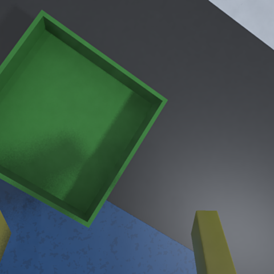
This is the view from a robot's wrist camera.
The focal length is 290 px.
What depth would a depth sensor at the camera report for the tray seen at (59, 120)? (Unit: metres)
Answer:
0.187 m
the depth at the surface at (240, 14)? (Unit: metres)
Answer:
1.194 m
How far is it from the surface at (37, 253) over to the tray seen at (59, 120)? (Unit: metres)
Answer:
0.087 m
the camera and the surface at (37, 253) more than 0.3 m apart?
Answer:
Nope
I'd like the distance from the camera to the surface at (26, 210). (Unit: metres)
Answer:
0.185 m
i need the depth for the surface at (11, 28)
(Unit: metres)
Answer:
0.185 m
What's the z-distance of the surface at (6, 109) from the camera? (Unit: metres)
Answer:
0.180 m
